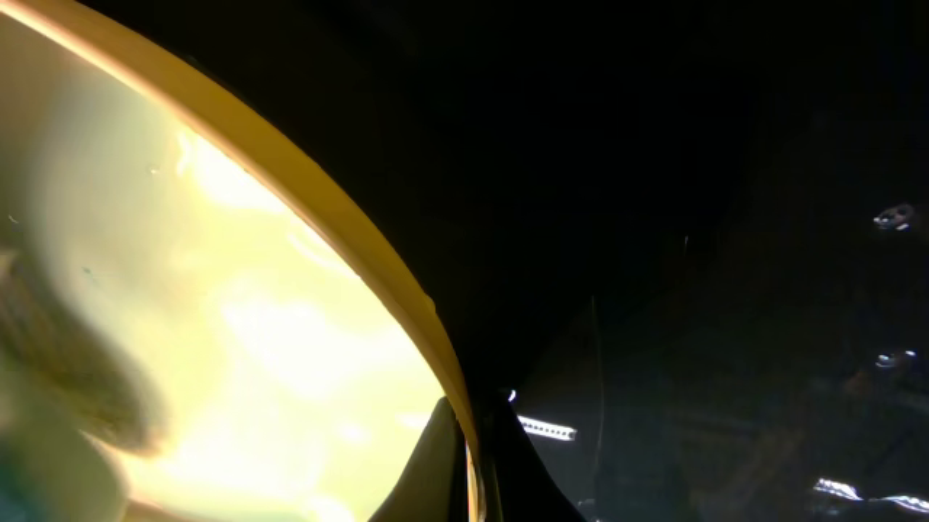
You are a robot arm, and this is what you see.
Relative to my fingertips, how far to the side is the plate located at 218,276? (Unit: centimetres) left 5.0
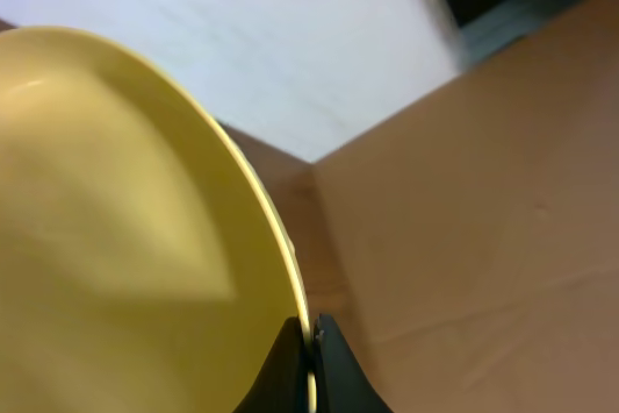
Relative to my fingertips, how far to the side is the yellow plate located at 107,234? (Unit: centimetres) left 6.6
